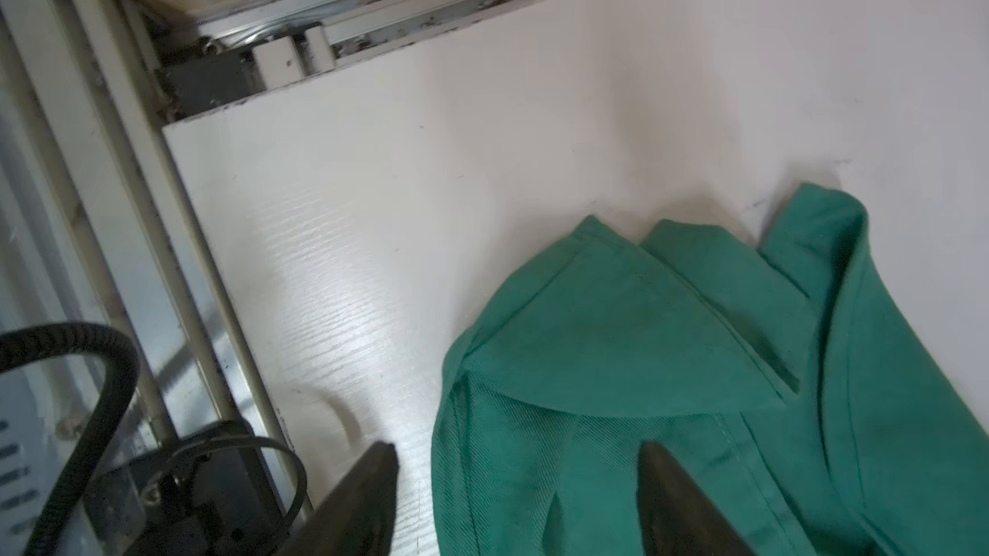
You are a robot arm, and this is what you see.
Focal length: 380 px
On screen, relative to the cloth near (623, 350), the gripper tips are lower.
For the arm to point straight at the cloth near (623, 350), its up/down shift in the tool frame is 40 millimetres down.
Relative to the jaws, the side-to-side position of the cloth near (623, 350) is 54 millimetres to the right.
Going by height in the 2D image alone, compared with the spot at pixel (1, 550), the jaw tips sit higher.
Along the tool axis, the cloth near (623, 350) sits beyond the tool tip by 85 millimetres.
